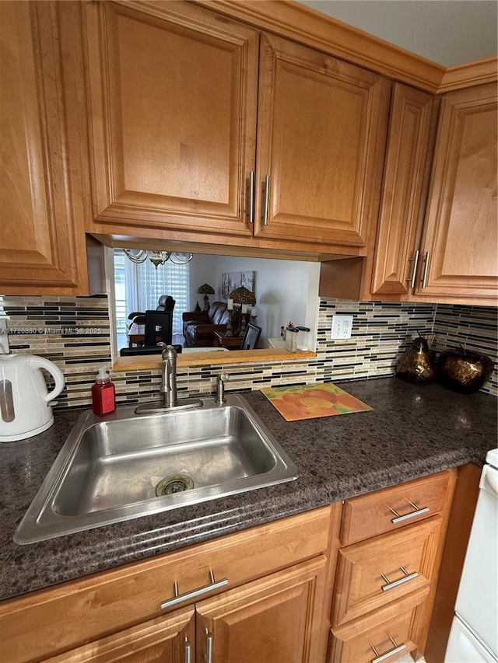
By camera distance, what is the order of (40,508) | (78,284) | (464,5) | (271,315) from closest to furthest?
1. (40,508)
2. (78,284)
3. (464,5)
4. (271,315)

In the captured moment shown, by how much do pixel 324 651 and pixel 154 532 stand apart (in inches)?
29.9

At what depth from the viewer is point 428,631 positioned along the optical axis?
1.01 metres

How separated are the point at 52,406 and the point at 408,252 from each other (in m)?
1.44

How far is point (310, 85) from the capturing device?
0.84 metres

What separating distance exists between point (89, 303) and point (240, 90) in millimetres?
811

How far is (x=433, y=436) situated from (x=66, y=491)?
1.09 meters

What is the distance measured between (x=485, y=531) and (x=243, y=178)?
1252 mm

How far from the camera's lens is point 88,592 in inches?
20.6

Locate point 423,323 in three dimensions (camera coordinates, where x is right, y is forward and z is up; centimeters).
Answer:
(96, 153, 4)

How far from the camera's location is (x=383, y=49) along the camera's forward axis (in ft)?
2.87

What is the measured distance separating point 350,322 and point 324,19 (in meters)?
1.05

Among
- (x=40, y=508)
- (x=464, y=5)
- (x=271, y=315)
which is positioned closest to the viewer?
(x=40, y=508)

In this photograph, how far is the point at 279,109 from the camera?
814 millimetres

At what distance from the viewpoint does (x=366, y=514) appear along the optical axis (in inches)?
30.3

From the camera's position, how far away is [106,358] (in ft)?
3.39

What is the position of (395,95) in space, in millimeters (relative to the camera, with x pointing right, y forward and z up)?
(492, 936, 793)

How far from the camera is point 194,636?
625 millimetres

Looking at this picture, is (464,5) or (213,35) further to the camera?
(464,5)

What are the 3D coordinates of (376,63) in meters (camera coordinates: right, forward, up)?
(0.40, 0.89, 0.85)

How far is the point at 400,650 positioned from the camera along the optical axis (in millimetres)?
959

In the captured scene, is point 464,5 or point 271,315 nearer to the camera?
point 464,5
